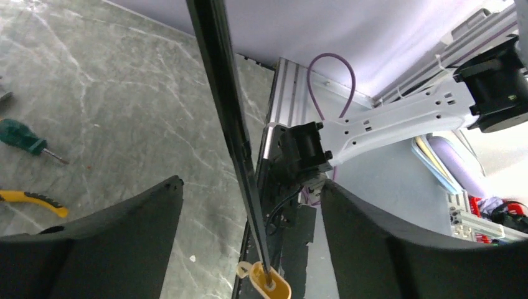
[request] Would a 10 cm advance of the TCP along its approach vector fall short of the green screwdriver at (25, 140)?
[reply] yes
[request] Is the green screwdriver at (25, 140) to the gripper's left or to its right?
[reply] left
